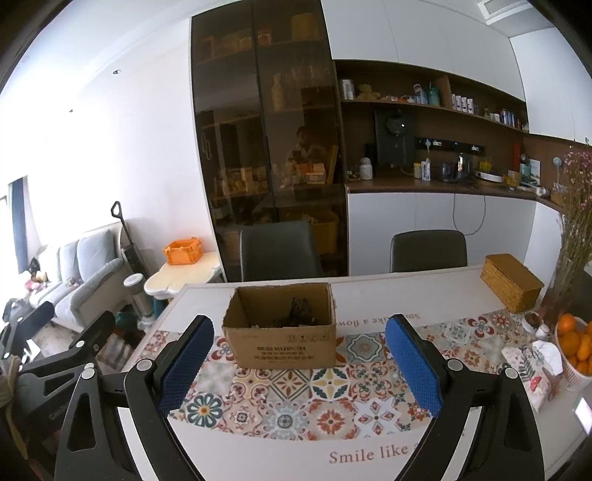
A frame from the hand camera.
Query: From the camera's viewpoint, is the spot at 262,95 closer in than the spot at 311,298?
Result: no
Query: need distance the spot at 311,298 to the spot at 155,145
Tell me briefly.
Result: It's about 187.0cm.
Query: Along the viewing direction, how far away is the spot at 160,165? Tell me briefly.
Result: Depth: 156.6cm.
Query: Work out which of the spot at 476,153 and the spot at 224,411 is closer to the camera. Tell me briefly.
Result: The spot at 224,411, it seems.
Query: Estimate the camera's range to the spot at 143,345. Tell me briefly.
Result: Looks like 56.8cm.
